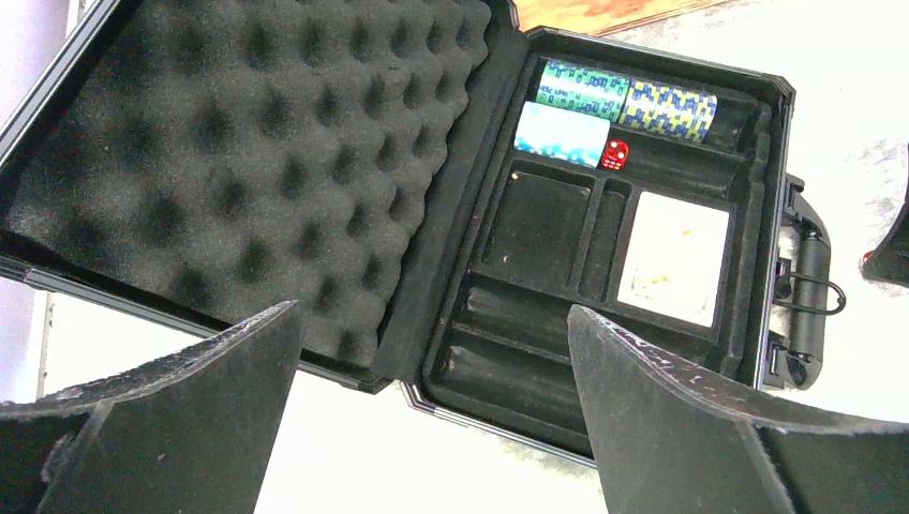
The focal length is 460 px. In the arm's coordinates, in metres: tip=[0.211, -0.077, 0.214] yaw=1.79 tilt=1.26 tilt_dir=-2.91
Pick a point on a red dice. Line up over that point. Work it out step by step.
Red dice: at (616, 150)
Going straight down, the gripper lands at: (452, 381)
Offset right in the picture ≈ 0.131 m
Offset up in the picture ≈ 0.180 m
Picture right, in the arm's axes = (cos(yaw), sin(yaw)) = (cos(1.79), sin(1.79)) = (-0.217, 0.976)
Picture up, in the arm's axes = (-sin(yaw), cos(yaw)) = (-0.976, -0.217)
Move = offset right × picture right + offset up × picture up = 0.131 × (-0.217, 0.976) + 0.180 × (-0.976, -0.217) = (-0.204, 0.089) m
Target = tip + move = (0.211, -0.077) + (-0.204, 0.089) = (0.007, 0.012) m
Length of the move = √((-0.204)² + 0.089²) = 0.223 m
Lined up to begin with (within 0.02 m)? 0.223 ≥ 0.02, so no
